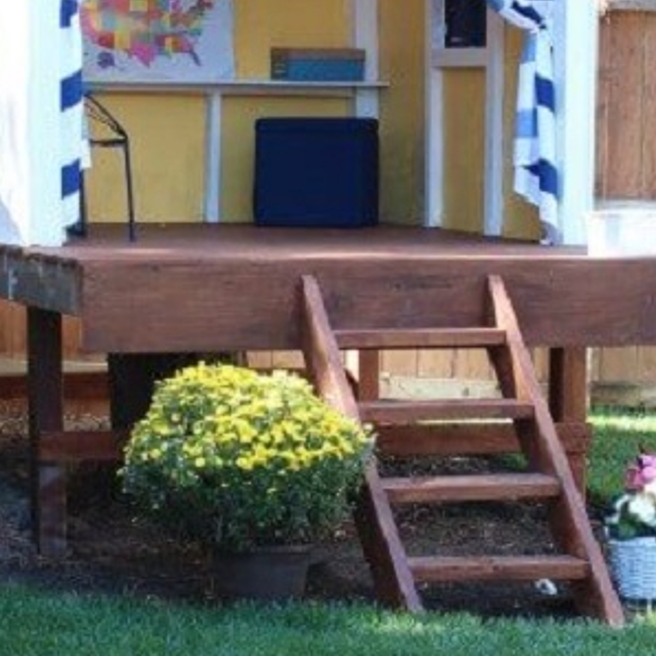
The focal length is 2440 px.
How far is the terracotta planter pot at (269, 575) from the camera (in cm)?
677.7
